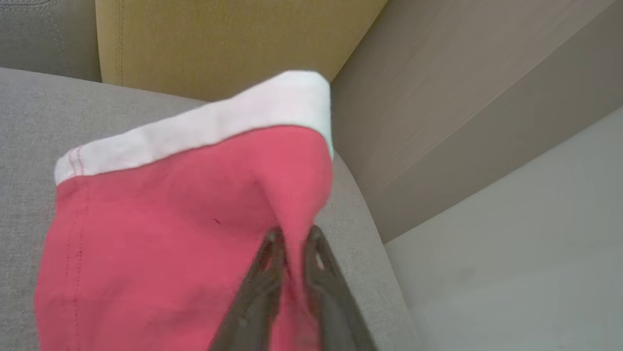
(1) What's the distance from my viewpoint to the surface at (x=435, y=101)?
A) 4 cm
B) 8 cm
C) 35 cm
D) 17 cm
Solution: C)
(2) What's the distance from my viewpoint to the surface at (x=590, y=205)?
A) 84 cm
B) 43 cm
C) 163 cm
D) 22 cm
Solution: B)
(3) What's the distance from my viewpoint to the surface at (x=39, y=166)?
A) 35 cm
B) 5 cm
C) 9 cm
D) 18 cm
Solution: D)
